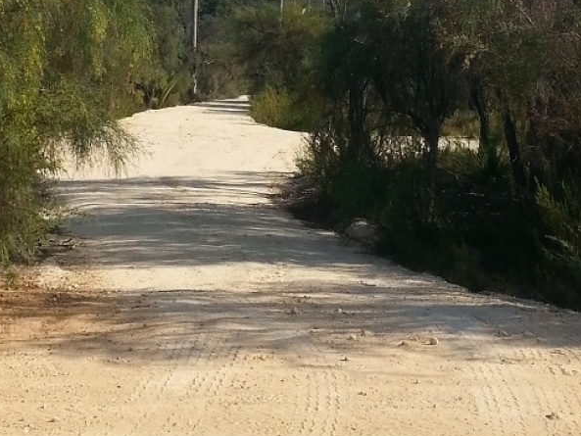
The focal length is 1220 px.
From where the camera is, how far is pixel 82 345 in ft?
30.8

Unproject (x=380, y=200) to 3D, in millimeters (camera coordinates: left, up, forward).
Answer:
(-1248, 247, 16982)

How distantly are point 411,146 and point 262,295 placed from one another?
5.89 m

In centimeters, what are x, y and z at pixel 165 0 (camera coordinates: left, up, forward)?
(533, 924, 5134)

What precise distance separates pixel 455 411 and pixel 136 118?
31082mm

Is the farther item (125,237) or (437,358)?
(125,237)

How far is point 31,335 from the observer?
9.74 meters

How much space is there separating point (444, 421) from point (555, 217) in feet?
22.1

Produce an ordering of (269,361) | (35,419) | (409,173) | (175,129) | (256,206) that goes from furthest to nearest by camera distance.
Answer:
(175,129), (256,206), (409,173), (269,361), (35,419)

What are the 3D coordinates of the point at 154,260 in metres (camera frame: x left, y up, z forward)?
(1.65, -0.51, 14.72)

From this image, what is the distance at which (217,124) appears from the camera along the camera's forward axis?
3940 cm

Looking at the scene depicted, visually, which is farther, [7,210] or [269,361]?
[7,210]

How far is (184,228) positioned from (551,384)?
997cm

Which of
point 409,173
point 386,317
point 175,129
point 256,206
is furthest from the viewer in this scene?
point 175,129

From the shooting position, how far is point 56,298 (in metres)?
11.7

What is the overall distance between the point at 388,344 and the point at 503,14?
6247mm

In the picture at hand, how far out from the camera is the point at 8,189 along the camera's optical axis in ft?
38.2

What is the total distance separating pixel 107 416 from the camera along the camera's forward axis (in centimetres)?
742

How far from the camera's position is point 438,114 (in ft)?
55.6

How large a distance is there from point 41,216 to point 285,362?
175 inches

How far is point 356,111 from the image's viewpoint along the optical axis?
18067 mm

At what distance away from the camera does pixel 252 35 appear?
4135cm

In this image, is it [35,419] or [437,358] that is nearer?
[35,419]
